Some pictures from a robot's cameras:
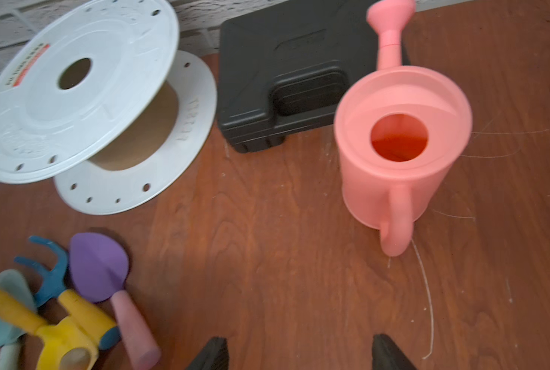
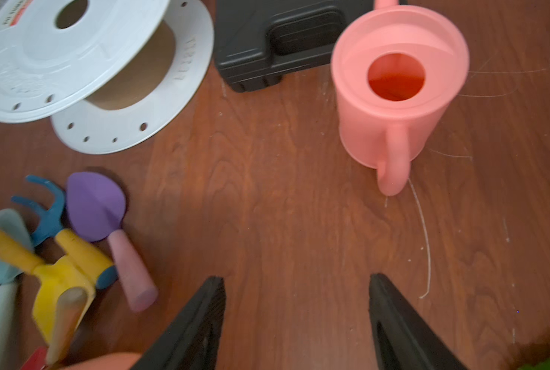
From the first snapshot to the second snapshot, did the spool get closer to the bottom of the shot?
No.
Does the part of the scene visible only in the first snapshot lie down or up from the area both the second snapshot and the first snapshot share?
Up.
